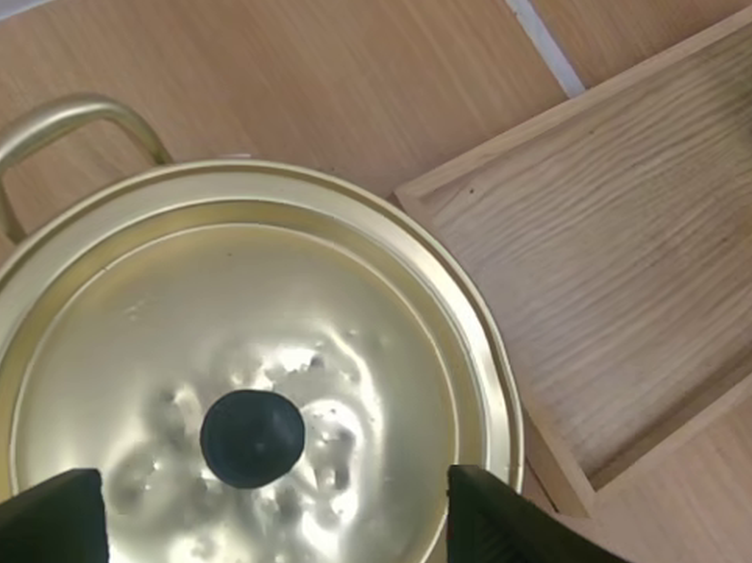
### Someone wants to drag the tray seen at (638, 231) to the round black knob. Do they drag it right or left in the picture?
left

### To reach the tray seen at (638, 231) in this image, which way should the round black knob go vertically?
up

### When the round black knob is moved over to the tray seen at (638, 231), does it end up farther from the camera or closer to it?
farther

